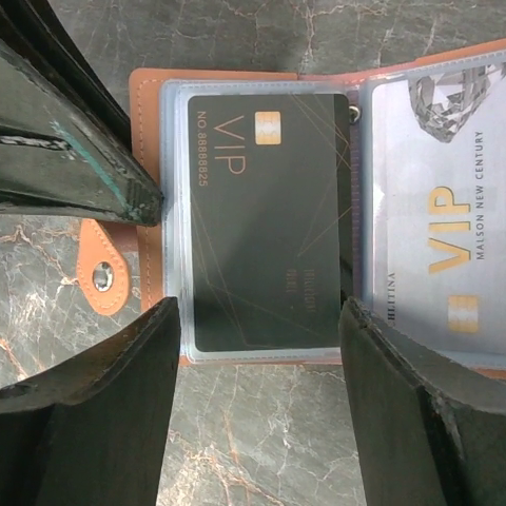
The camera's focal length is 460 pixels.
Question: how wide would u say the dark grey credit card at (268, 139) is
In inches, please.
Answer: 2.1in.

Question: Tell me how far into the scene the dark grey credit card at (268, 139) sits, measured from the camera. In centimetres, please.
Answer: 15.0cm.

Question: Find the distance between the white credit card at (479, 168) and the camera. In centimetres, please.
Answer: 13.7cm.

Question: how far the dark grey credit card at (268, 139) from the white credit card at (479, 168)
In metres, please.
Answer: 0.066m.

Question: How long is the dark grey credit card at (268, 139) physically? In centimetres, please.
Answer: 8.3cm.

